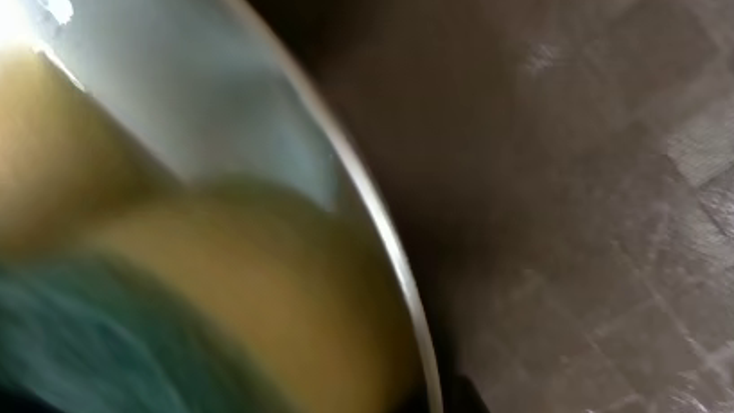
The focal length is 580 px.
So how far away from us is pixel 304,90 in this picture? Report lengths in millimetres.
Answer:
89
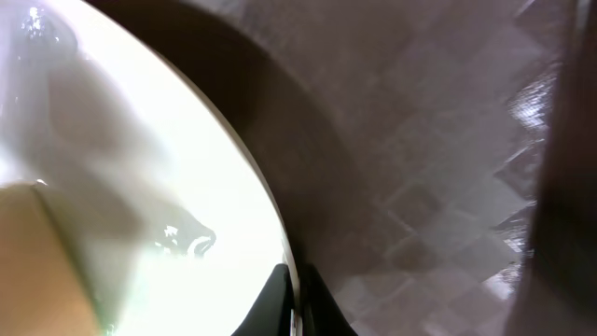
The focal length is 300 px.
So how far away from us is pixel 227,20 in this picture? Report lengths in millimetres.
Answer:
77
